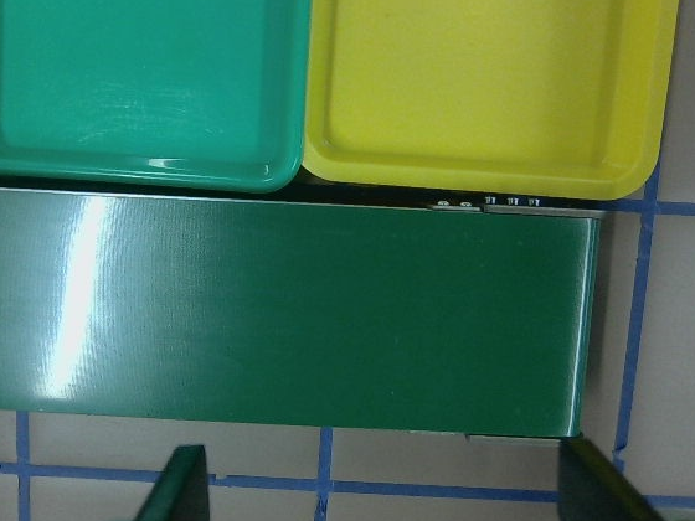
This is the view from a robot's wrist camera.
[request] In this image, is point <554, 364> over 920 mm away from the camera?
[reply] no
[request] Roughly how far is point <377, 94> from point <681, 32> in the actual scene in mm? Tell me briefly.
[reply] Roughly 229 mm.
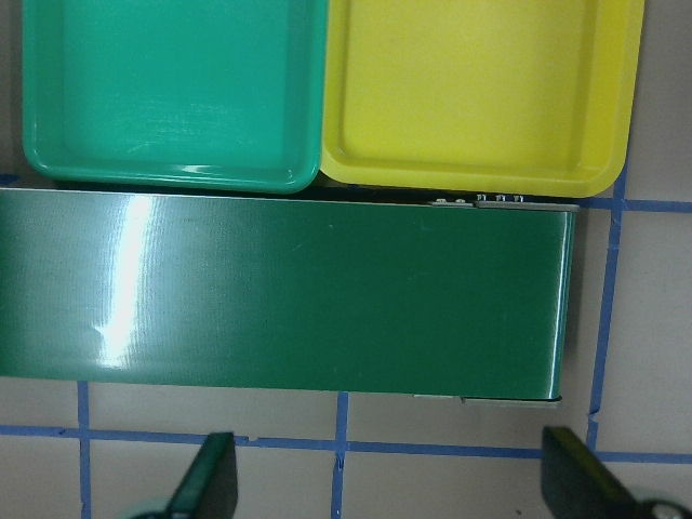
[request] In this image, is point <539, 172> over 1000 mm away from the camera?
[reply] no
[request] Roughly how far is point <264, 287> from point <420, 34> in the actual scene in mm? Tell me briefly.
[reply] Roughly 252 mm.
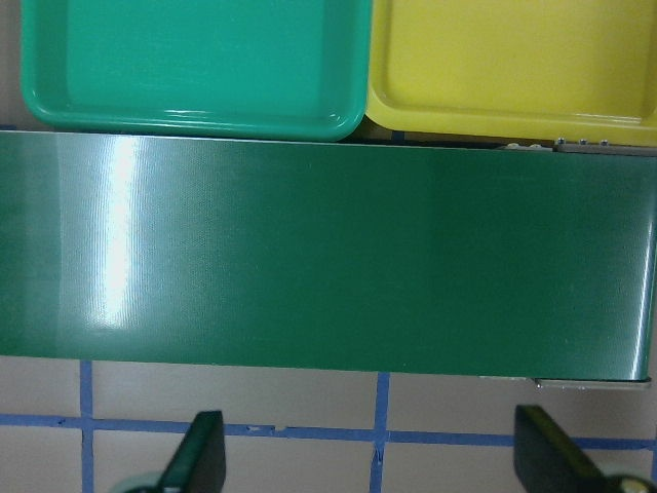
[request] In this image, is point <376, 195> over 700 mm away from the camera?
[reply] no
[request] Roughly how far is point <211, 264> from point <623, 339> in the actual scene in mm? Tell me briefly.
[reply] Roughly 282 mm.
